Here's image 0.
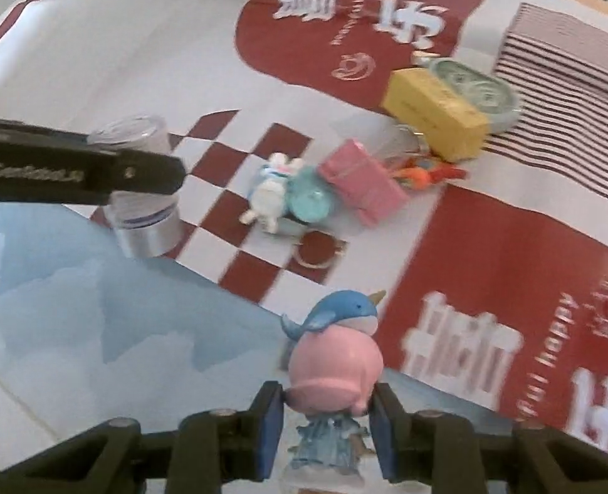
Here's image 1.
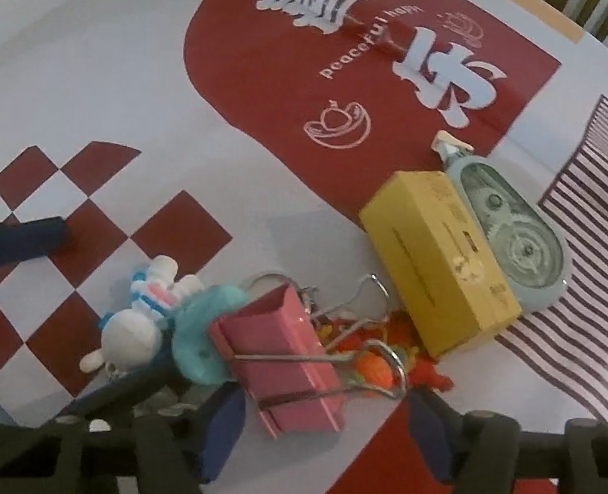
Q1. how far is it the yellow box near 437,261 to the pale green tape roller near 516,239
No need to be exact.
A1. 6 cm

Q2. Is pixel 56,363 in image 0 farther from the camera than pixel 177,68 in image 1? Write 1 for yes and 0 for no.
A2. 1

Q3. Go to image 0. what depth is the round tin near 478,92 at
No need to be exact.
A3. 32 cm

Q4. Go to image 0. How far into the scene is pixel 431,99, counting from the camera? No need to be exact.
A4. 29 cm

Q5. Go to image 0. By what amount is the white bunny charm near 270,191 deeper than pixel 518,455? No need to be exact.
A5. 22 cm

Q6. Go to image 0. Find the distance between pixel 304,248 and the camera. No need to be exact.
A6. 30 cm

